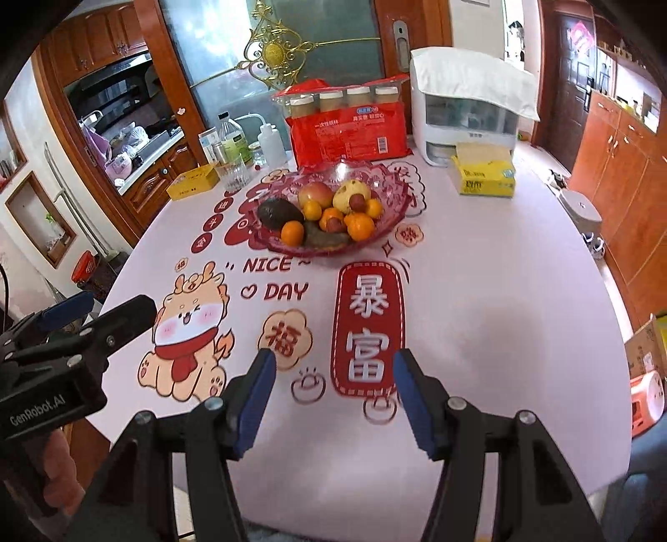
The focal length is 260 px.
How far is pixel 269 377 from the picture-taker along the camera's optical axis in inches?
4.34

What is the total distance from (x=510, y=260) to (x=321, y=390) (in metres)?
0.361

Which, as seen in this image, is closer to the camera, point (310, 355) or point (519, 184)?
point (310, 355)

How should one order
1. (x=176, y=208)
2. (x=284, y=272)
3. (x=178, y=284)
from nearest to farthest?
(x=284, y=272) → (x=178, y=284) → (x=176, y=208)

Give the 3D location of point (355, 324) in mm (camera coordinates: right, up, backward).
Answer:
(29, -50, -341)

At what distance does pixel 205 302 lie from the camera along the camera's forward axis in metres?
0.408

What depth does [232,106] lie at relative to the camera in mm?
614

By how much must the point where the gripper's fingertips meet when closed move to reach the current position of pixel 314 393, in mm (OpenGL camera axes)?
(-26, -95, -166)

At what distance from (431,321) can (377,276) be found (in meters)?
0.107

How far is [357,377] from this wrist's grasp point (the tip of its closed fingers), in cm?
18.7

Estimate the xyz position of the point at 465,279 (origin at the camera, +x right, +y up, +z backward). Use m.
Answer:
(0.199, 0.011, -0.350)

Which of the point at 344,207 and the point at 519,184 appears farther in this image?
the point at 519,184

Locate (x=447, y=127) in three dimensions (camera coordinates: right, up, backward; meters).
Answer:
(0.247, 0.348, -0.435)

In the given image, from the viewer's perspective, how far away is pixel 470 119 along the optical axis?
413 millimetres

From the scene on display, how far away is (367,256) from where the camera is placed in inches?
15.98

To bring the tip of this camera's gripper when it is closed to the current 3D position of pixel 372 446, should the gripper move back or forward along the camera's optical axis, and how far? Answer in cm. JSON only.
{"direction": "forward", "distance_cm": 11.7}

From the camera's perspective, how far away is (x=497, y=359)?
0.897 ft

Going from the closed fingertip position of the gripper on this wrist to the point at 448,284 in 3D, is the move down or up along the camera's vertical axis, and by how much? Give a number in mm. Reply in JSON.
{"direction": "up", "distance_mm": 40}

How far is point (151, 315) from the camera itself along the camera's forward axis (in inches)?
4.35

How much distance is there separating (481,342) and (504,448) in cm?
26.5

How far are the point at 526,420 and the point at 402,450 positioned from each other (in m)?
0.223

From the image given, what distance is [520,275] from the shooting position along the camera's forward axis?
0.334 metres

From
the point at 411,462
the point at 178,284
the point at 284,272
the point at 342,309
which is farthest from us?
the point at 178,284

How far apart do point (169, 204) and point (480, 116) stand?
3.025 ft

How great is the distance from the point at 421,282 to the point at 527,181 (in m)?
0.457

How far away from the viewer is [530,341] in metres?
0.273

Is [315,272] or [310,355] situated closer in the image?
[310,355]
